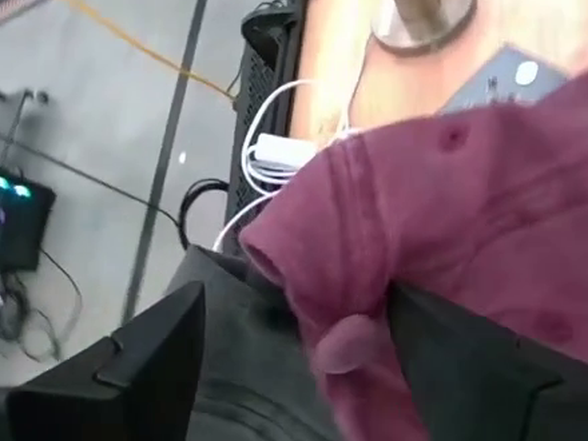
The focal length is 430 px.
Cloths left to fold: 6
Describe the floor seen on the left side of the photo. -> grey tiles with dark lines
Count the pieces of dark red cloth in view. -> one
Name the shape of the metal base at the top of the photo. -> round
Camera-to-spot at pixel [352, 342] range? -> 0.12 metres
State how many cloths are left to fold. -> 6 cloths
